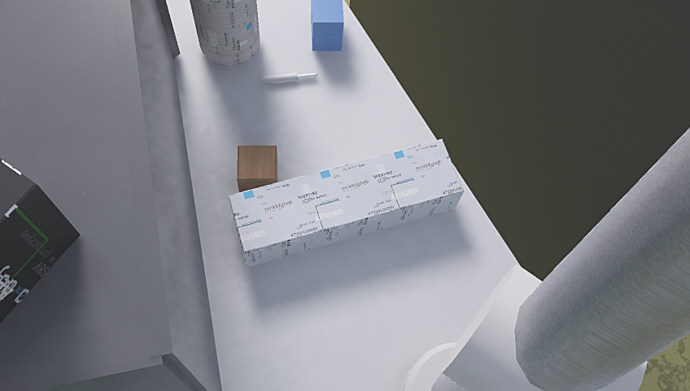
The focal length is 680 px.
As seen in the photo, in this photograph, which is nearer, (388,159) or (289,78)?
(388,159)

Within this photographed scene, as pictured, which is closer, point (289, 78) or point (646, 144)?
point (289, 78)

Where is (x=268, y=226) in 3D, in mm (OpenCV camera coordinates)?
(-56, 23, 500)

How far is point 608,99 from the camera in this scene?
2.181 ft

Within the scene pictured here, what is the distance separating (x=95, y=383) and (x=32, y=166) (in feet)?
0.340

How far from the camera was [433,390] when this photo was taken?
0.453m

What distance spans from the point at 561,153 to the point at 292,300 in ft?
1.348

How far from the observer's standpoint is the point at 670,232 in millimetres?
198

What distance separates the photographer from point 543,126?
31.27 inches

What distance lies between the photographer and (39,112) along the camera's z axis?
12.80 inches

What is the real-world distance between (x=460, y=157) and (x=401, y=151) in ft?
1.787

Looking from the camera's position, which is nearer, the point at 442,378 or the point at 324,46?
the point at 442,378

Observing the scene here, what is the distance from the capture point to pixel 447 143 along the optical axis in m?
1.085

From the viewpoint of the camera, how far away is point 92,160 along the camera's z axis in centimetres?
31.7

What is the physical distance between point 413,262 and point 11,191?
338 millimetres

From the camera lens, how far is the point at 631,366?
0.845 ft

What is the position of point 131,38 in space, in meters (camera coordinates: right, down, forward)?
(-0.108, -0.079, 0.344)

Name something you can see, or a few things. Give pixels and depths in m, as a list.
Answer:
- cube (256, 166): 0.524 m
- plug (286, 77): 0.585 m
- box (344, 202): 0.511 m
- block (326, 24): 0.573 m
